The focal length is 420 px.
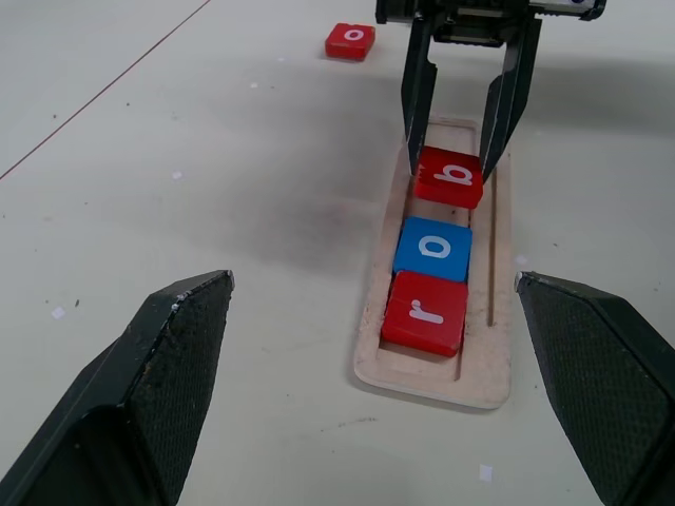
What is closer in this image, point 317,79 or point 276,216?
point 276,216

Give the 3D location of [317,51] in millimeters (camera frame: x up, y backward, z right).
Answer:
(145, -292, -12)

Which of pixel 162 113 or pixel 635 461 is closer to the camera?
pixel 635 461

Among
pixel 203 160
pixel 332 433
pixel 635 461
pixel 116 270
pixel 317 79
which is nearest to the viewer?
pixel 635 461

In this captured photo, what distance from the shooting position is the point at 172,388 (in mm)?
68

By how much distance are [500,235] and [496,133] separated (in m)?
0.047

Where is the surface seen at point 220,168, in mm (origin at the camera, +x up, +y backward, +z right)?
(47, -222, -61)

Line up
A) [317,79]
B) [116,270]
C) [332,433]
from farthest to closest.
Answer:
[317,79] > [116,270] > [332,433]

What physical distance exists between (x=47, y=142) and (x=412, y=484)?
26.1 cm

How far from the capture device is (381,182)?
0.216 metres

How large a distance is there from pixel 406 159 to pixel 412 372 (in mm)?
118

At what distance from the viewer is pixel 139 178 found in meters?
0.218

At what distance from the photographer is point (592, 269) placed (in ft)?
0.594

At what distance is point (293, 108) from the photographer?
253 mm

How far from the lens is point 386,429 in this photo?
14.5 centimetres

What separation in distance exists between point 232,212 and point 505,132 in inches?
5.23

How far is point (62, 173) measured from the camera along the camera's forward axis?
223mm

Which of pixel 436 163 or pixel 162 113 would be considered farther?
pixel 162 113

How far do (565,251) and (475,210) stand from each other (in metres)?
0.044

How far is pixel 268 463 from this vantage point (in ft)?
0.446

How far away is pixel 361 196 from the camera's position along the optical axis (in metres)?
0.210

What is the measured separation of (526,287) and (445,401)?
0.070 m

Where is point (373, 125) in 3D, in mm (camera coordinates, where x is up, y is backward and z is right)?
(76, -244, 23)
